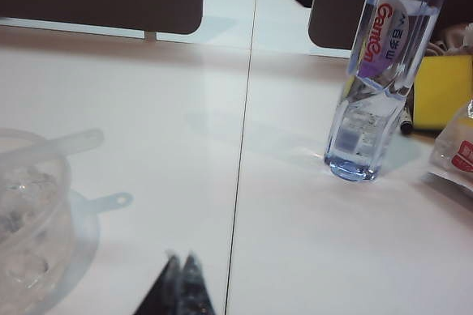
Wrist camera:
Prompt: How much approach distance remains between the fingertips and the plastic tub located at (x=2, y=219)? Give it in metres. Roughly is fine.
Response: Close to 0.15 m.

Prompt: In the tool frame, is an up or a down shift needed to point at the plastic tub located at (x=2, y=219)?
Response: Move down.

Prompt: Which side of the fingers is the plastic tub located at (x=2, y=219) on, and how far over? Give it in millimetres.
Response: 170 mm left or so.

